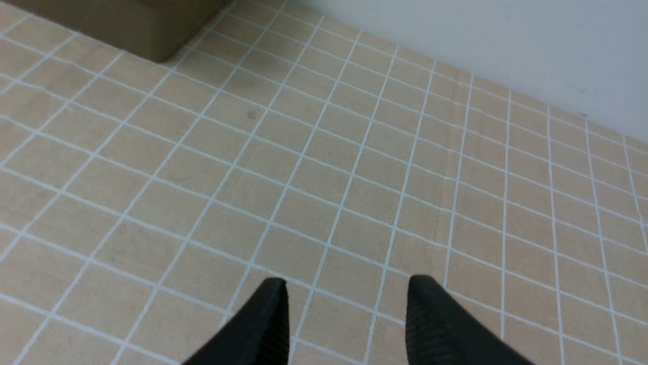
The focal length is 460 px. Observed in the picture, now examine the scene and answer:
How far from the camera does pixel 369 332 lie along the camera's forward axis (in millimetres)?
322

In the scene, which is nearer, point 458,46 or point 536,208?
point 536,208

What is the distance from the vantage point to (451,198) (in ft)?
1.391

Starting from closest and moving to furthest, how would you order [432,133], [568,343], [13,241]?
1. [13,241]
2. [568,343]
3. [432,133]

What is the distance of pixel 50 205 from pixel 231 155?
137 millimetres

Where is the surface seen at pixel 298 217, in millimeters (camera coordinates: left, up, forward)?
(29, -21, 369)

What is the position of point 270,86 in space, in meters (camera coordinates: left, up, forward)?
(0.063, 0.103, 0.458)

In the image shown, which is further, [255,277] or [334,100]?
[334,100]

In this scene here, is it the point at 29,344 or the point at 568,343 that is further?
the point at 568,343

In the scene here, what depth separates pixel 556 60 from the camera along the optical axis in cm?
52.6

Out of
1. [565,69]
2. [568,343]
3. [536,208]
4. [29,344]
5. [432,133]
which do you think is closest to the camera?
[29,344]

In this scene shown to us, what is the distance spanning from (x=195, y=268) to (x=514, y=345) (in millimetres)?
240

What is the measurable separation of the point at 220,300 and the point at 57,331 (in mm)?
96

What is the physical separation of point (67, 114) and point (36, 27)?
0.121m

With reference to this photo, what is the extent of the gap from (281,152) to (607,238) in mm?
322

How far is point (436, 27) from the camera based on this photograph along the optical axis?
538 millimetres

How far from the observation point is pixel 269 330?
92mm

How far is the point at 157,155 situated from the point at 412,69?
30.9 centimetres

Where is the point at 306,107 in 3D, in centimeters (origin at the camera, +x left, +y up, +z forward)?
(2.7, 8.2, 45.2)

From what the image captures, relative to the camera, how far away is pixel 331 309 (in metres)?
0.326

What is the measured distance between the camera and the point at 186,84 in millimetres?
431

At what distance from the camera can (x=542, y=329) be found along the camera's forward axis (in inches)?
14.15

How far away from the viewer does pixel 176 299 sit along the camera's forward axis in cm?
30.4
